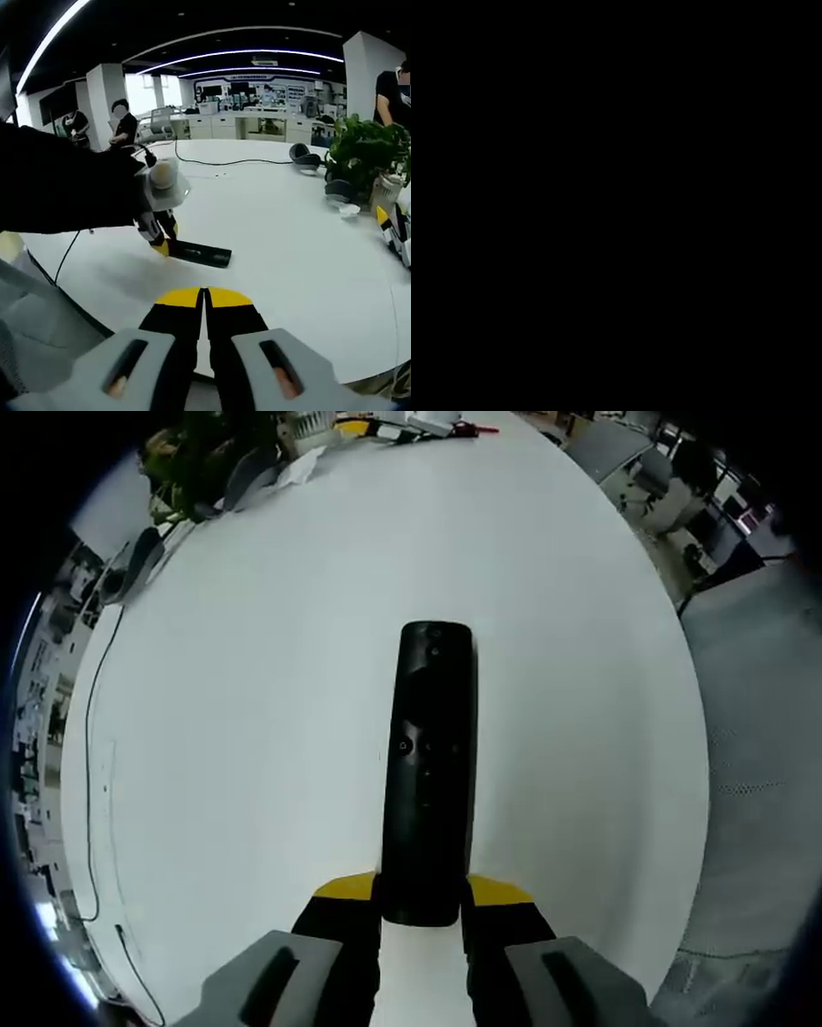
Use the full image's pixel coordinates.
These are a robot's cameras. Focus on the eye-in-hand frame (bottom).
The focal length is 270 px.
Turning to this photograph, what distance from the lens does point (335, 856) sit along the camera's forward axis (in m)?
0.12

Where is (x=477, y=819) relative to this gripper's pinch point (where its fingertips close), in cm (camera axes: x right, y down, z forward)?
(2.8, -1.1, 0.1)

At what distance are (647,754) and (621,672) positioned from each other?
0.05 metres

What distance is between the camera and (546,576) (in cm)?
15.2

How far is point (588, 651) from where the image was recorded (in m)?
0.14

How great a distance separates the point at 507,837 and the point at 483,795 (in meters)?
0.03

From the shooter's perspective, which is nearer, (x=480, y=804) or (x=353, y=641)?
(x=480, y=804)

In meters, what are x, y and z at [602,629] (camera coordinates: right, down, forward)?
(0.119, -0.073, 0.142)

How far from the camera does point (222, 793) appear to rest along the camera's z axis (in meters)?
0.13

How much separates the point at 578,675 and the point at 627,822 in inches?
3.58

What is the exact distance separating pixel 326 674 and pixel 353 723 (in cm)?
3.5

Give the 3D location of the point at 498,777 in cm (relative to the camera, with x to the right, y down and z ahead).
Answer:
(3.7, 1.9, 12.8)

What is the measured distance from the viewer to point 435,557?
158mm

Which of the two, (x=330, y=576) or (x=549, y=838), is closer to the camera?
(x=549, y=838)

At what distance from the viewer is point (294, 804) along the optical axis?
13.0 centimetres

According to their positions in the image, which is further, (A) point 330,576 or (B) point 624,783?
(A) point 330,576

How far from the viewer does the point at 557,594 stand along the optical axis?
0.15 metres

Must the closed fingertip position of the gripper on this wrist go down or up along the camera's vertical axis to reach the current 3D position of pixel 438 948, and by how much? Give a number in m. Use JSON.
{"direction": "down", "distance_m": 0.061}

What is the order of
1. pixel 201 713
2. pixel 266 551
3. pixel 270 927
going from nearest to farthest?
pixel 270 927
pixel 201 713
pixel 266 551

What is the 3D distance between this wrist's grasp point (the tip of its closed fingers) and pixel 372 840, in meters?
0.02

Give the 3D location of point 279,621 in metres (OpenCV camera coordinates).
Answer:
(-0.099, -0.079, 0.154)

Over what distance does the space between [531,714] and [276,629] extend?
0.552 feet

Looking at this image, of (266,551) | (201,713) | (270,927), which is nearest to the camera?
(270,927)

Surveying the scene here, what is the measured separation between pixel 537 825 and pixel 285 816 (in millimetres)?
132

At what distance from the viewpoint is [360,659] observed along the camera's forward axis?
14.4 cm

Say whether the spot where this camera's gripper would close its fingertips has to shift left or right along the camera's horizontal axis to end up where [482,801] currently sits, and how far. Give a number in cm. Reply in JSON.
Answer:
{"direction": "right", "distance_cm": 3.1}

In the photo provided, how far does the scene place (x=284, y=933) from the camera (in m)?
0.05
